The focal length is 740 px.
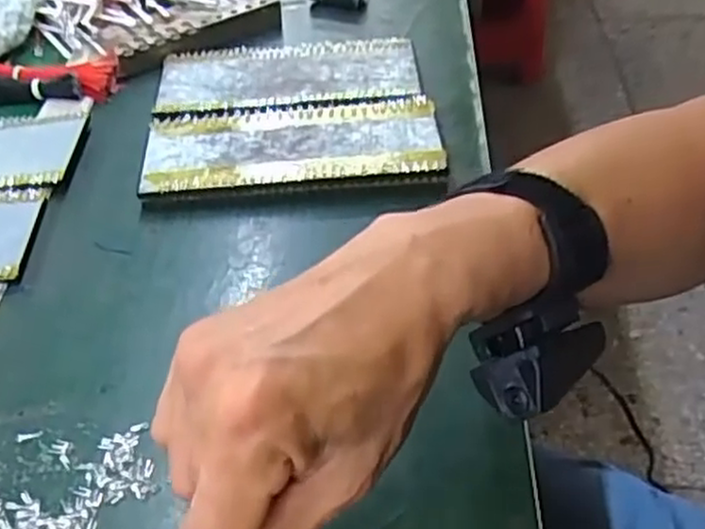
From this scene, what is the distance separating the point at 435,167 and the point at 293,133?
10.2 centimetres

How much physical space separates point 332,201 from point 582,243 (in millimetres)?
202

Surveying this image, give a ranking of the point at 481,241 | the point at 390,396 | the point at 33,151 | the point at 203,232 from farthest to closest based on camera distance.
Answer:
the point at 33,151 > the point at 203,232 > the point at 481,241 > the point at 390,396

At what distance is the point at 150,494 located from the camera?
1.082ft

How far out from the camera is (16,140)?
1.730 feet

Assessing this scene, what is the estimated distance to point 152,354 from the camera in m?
0.394

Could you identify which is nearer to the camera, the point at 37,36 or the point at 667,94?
the point at 37,36

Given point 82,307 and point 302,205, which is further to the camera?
point 302,205

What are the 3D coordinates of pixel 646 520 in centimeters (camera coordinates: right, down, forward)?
(19.8, 17.5, 51.0)

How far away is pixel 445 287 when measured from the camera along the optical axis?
0.872 ft

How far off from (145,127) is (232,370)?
0.363 metres

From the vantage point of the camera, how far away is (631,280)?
352 mm

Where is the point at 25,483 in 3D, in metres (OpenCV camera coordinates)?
(-0.159, 0.106, 0.336)

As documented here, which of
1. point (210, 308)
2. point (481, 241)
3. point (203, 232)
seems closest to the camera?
point (481, 241)

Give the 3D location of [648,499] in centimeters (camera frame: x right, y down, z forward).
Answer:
(20.8, 16.7, 53.3)

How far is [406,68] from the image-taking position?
586mm

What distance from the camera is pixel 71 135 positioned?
53.0 cm

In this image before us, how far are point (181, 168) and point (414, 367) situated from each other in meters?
0.289

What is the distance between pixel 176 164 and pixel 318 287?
0.266 meters

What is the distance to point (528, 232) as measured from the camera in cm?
29.2

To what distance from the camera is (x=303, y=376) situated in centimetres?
22.7

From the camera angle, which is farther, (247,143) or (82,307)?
(247,143)

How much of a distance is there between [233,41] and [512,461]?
1.395 feet
